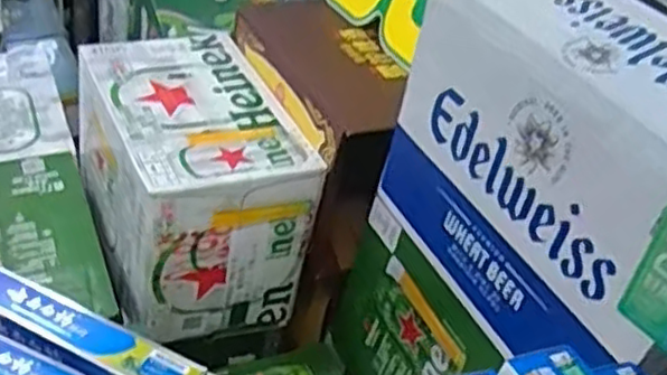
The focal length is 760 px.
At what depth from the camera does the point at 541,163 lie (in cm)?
51.9

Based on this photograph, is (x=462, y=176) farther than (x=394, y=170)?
No

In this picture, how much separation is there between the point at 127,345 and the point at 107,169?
1.048 feet

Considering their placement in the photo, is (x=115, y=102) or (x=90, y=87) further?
(x=90, y=87)

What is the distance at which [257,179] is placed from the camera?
2.303 feet

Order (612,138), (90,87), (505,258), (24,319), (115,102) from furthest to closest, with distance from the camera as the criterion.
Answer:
(90,87)
(115,102)
(505,258)
(24,319)
(612,138)

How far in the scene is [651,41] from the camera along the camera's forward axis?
513 mm

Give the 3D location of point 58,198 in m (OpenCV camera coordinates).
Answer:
(-0.312, 0.011, 0.839)

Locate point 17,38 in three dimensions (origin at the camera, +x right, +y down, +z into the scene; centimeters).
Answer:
(-56.6, -26.8, 133.5)

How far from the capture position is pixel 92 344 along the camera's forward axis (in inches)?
20.08

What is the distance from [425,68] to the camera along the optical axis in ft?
2.01

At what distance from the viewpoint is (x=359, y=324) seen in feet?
2.57

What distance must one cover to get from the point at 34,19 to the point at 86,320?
3.596 feet

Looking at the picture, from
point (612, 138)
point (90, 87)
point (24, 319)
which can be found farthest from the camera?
point (90, 87)

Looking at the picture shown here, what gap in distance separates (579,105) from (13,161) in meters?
0.65

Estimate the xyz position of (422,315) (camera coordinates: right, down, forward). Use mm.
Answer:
(77, 114, 688)

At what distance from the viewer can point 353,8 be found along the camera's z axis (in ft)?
3.01

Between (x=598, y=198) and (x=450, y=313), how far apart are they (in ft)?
0.67

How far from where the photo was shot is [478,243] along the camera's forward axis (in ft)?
1.94

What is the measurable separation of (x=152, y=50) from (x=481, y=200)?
44.7 centimetres

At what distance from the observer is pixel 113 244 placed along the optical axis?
31.22 inches

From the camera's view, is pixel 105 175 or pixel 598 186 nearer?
pixel 598 186

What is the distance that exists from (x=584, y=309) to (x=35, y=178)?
62.0cm
